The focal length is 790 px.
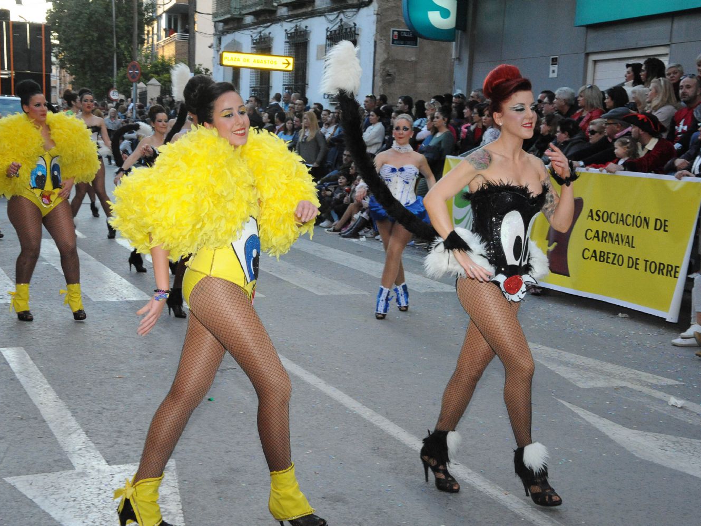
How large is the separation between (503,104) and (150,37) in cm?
6529

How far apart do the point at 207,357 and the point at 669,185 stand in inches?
244

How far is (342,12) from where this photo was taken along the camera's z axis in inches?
976

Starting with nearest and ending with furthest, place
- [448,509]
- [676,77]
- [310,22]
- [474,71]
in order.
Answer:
1. [448,509]
2. [676,77]
3. [474,71]
4. [310,22]

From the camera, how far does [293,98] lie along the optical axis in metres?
21.8

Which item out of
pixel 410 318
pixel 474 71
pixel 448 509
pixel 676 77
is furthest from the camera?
pixel 474 71

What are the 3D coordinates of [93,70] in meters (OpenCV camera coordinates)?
(-18.45, -13.82, 56.87)

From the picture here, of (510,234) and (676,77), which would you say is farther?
(676,77)

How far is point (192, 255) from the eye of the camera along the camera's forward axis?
335cm

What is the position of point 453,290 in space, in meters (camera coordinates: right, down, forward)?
(1.23, 0.32, 9.45)

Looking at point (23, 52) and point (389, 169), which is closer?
point (389, 169)

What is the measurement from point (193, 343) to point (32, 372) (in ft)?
9.06

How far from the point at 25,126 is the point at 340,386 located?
374 centimetres

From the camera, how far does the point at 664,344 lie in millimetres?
7345

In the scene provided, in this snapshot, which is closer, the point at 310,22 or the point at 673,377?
the point at 673,377

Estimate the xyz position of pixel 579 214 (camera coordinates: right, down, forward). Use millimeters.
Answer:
(2614, -550, 9081)

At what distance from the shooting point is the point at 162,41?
2347 inches

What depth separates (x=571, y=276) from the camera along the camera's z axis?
9.16 metres

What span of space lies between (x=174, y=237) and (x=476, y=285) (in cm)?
148

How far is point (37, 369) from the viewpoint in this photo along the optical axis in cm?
565

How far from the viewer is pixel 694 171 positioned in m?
8.03

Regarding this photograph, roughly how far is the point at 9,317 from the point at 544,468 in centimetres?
523

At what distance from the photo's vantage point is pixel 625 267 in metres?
8.45
